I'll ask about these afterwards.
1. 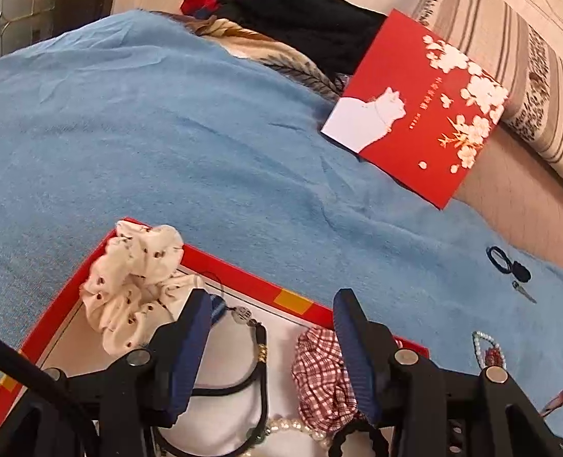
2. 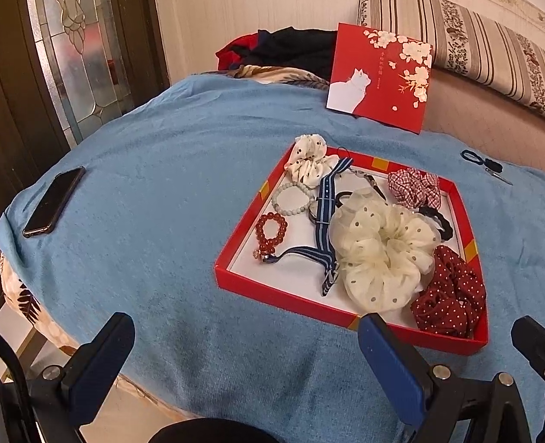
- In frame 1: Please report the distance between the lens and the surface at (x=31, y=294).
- Around 158 mm.
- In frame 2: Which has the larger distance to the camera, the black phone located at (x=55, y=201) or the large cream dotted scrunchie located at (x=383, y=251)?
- That would be the black phone.
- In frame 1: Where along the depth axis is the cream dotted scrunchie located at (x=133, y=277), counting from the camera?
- 168 mm or so.
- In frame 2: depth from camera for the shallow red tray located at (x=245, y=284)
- Its depth is about 216 mm.
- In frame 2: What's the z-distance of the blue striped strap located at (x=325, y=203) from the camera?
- It's 306 mm away.
